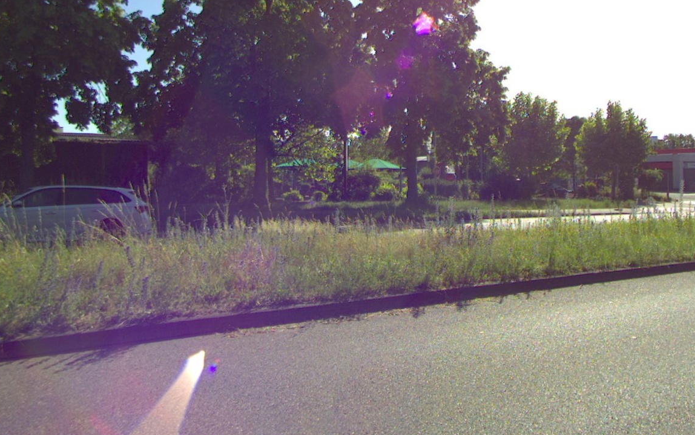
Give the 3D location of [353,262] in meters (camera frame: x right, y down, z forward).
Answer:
(0.07, 0.49, 7.10)

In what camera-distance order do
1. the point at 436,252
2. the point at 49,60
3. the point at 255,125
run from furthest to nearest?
the point at 255,125, the point at 49,60, the point at 436,252

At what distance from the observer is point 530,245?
897cm

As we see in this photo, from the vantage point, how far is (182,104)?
27.7 meters

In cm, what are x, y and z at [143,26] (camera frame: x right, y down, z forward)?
(-891, -794, 2520)

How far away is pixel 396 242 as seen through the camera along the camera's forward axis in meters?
8.89

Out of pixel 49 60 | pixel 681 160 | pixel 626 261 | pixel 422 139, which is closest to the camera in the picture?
pixel 626 261

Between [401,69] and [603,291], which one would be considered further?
[401,69]

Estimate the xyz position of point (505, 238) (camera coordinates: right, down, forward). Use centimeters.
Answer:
(243, 30, 930)

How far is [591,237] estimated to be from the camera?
9.93 meters

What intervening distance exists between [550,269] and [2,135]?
2414 cm

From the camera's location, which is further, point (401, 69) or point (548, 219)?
point (401, 69)

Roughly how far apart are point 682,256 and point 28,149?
22.9 metres

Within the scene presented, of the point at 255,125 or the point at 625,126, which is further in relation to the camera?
the point at 625,126

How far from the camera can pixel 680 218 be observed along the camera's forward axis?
1347 centimetres

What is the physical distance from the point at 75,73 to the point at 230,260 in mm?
17450

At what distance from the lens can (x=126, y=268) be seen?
6533mm

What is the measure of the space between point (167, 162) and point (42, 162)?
6665mm

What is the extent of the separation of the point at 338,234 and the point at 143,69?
863 inches

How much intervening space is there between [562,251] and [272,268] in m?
4.63

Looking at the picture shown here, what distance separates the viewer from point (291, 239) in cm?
800

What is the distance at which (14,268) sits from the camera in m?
6.29

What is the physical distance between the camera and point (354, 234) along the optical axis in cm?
921
